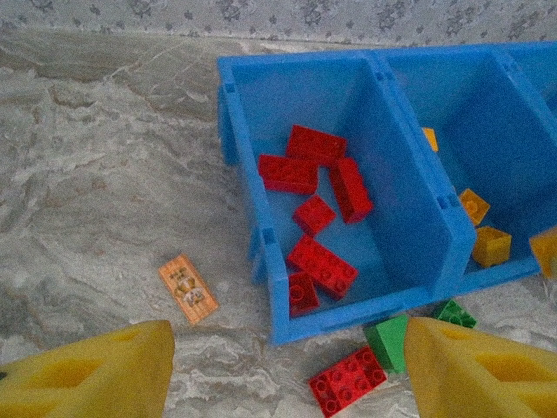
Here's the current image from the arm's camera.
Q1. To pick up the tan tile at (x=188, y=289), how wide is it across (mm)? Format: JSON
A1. {"result_mm": 28}

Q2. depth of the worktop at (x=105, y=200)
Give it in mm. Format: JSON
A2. {"result_mm": 342}

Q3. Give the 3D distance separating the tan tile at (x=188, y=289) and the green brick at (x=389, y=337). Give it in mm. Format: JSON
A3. {"result_mm": 182}

